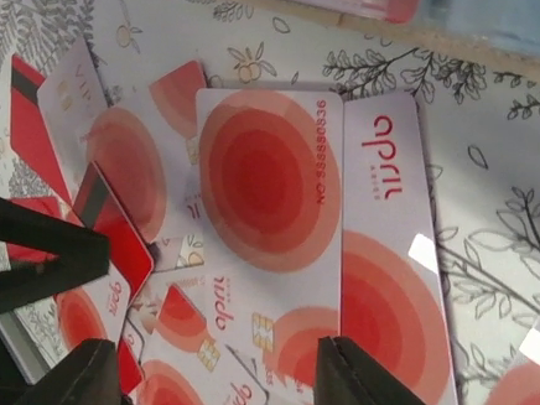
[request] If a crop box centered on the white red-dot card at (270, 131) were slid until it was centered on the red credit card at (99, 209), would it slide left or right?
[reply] left
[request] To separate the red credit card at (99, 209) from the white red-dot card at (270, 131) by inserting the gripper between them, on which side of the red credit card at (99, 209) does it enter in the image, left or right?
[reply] right
